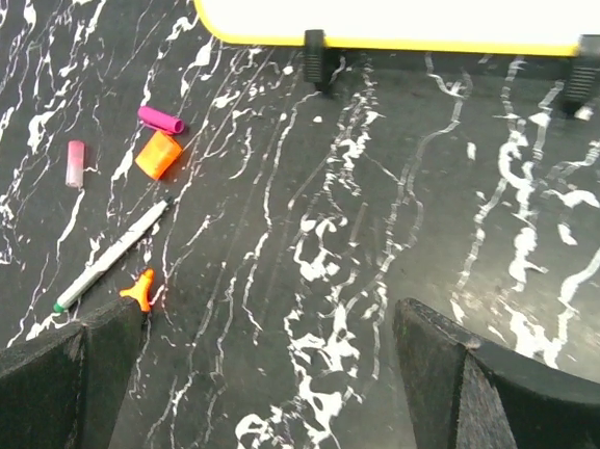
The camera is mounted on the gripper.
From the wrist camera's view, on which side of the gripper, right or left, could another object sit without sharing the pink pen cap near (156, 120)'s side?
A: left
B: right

B: right

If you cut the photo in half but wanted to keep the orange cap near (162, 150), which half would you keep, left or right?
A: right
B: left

B: left

